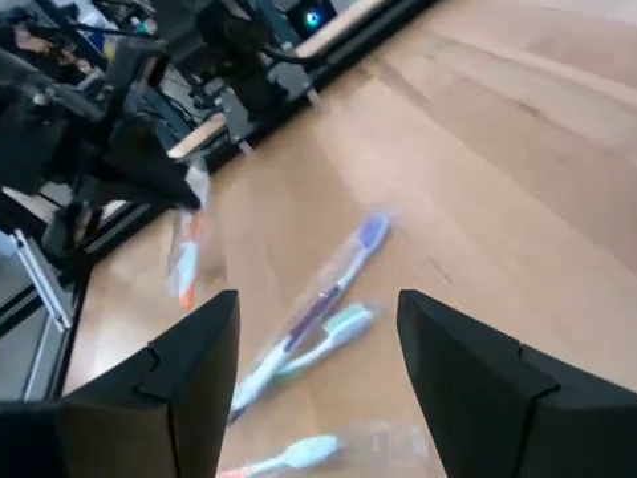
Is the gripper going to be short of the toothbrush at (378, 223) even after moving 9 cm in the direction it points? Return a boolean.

True

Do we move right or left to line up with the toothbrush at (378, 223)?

Right.

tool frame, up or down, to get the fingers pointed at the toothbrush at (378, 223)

Down.

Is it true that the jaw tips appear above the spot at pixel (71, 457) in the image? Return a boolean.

True.

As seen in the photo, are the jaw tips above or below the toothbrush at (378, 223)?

Below.

